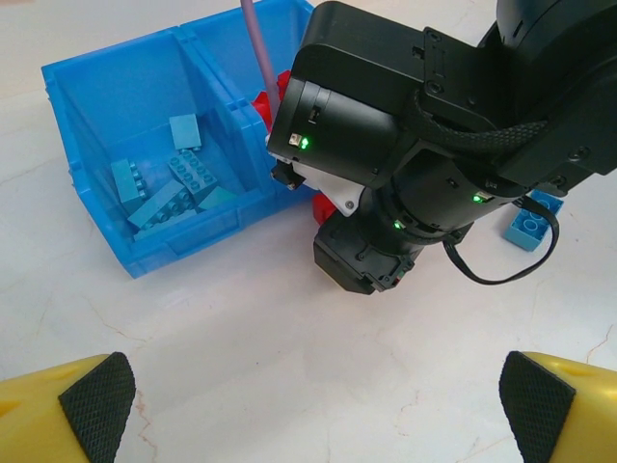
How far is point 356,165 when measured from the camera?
0.173 metres

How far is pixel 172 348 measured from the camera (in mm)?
334

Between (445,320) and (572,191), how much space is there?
223 mm

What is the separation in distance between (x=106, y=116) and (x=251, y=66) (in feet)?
0.623

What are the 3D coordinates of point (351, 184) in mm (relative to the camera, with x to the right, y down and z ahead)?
(28, -30, 248)

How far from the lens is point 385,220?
228 mm

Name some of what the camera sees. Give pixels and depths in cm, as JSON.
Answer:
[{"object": "light blue bricks", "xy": [163, 193], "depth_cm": 39.0}]

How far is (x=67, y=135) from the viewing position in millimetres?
333

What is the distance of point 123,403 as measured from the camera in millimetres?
92

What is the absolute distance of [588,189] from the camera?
417 millimetres

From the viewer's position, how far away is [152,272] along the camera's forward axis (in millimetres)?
378

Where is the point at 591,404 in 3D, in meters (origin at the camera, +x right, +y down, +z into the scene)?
(0.049, 0.030, 0.065)

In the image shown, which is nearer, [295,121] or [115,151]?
[295,121]

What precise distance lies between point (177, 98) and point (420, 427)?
446 millimetres

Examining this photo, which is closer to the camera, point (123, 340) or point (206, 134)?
point (123, 340)

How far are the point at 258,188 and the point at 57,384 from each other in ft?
0.962

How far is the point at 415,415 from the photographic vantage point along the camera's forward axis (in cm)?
29.8

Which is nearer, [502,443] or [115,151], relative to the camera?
[502,443]
